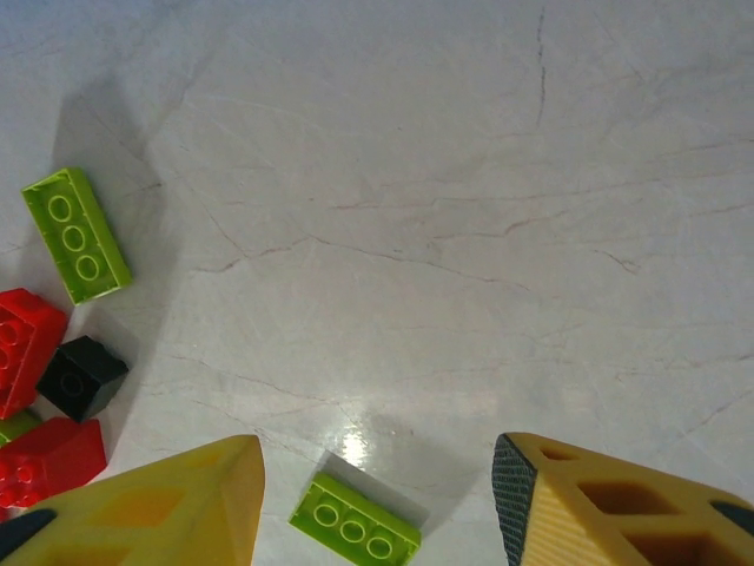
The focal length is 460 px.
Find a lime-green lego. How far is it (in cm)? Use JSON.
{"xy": [354, 525], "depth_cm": 24.2}
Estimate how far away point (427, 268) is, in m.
0.216
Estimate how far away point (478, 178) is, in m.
0.203
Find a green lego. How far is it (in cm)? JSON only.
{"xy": [77, 232], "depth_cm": 23.7}
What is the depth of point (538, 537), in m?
0.070
